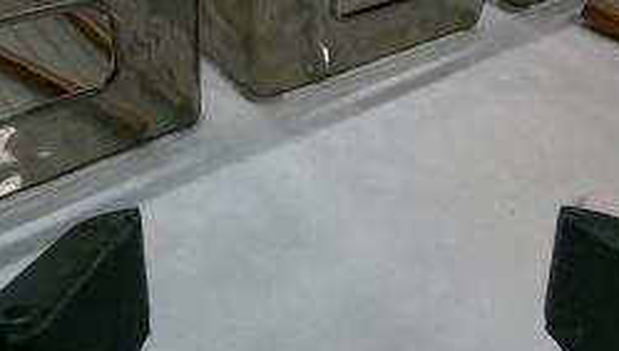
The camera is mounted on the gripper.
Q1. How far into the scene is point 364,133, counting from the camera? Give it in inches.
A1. roughly 8.9 in

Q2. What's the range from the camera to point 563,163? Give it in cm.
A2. roughly 22.6 cm

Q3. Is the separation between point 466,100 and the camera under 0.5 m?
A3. yes

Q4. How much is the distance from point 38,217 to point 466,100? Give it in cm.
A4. roughly 18.4 cm

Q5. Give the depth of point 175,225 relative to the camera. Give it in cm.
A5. roughly 17.8 cm

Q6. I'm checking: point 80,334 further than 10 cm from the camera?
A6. no

